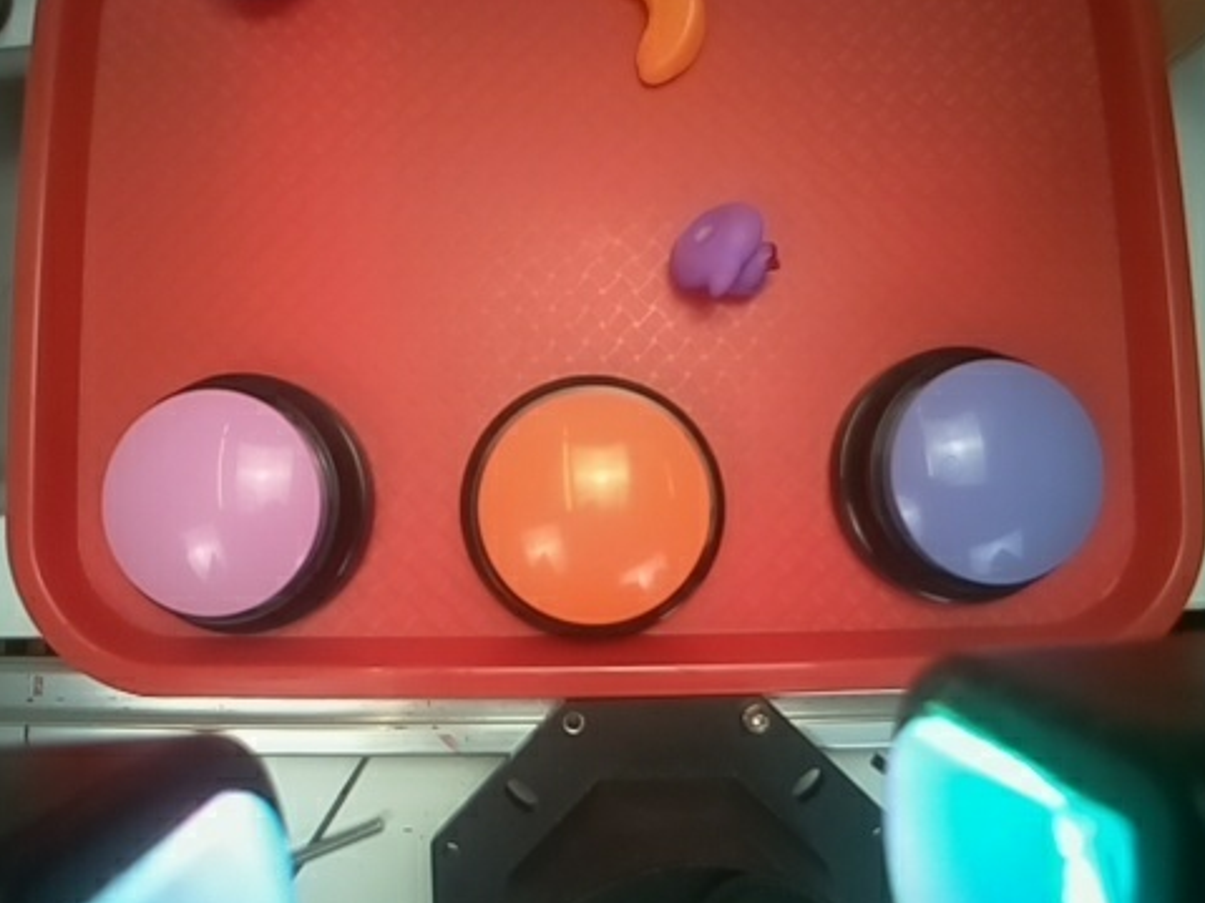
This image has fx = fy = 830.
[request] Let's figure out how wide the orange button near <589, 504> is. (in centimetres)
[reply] 8.1 cm
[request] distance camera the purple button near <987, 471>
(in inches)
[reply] 10.0 in
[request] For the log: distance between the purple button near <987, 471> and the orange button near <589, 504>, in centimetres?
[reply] 12.3 cm
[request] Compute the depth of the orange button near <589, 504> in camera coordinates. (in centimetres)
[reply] 25.0 cm
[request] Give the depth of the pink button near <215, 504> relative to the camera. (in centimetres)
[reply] 24.8 cm
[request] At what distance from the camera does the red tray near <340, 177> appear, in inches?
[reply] 11.6 in
